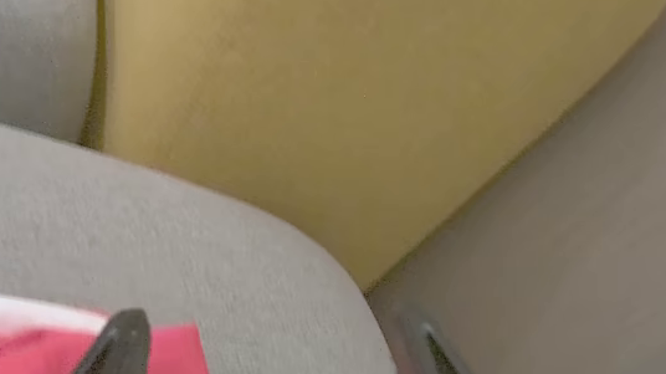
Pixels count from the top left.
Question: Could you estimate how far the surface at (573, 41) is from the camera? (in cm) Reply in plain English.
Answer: 44.8cm or so.

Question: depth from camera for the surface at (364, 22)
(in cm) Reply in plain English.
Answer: It's about 39.3cm away.

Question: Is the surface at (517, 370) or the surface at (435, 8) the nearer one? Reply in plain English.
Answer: The surface at (435, 8), by the look of it.

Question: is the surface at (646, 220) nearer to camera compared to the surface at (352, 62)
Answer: Nope.

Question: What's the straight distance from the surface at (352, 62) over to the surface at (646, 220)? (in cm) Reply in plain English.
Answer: Just about 24.9cm.

